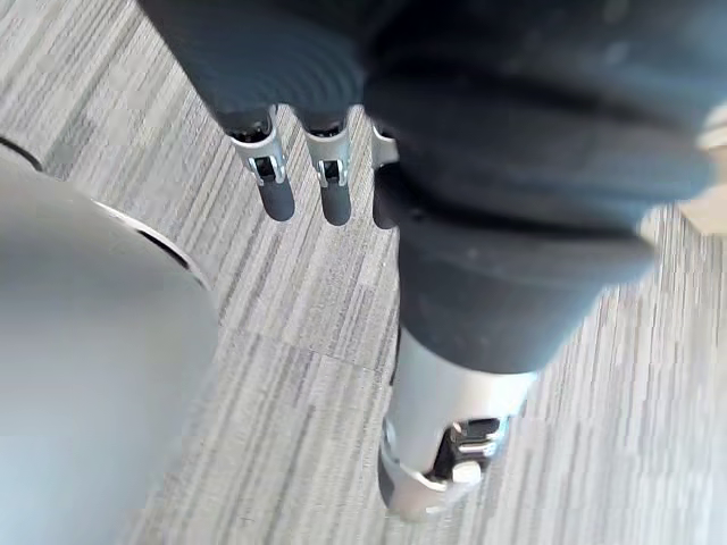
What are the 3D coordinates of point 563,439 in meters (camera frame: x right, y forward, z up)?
(0.568, 1.039, -0.473)

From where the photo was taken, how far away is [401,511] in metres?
0.108

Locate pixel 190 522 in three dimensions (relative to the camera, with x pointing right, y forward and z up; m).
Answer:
(-0.274, 0.511, -0.357)

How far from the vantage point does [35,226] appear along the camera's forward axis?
0.120 metres

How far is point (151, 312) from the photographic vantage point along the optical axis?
0.163 meters

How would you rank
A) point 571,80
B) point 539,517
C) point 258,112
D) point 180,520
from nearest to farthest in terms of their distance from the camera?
1. point 571,80
2. point 258,112
3. point 180,520
4. point 539,517

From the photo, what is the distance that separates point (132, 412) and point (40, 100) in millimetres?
553

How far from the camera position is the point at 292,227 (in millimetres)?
636

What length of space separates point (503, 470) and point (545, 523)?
0.835 ft

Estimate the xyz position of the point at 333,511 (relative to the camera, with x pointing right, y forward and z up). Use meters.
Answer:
(-0.075, 0.631, -0.419)

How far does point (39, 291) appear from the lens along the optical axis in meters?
0.114

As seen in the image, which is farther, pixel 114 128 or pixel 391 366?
pixel 391 366

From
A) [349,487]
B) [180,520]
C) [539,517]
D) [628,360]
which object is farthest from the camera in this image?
[628,360]

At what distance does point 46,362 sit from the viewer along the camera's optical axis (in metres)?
0.115

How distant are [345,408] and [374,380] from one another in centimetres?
7.8

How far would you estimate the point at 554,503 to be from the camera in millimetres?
996

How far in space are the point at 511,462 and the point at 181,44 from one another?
1067 mm

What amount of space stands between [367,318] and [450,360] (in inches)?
25.42

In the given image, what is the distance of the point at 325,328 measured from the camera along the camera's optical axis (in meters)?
0.653

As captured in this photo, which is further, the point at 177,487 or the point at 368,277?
the point at 368,277

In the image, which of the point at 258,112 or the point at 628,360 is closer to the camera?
the point at 258,112

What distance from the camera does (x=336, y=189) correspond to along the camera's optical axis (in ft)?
0.509

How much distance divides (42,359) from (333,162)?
0.122 metres
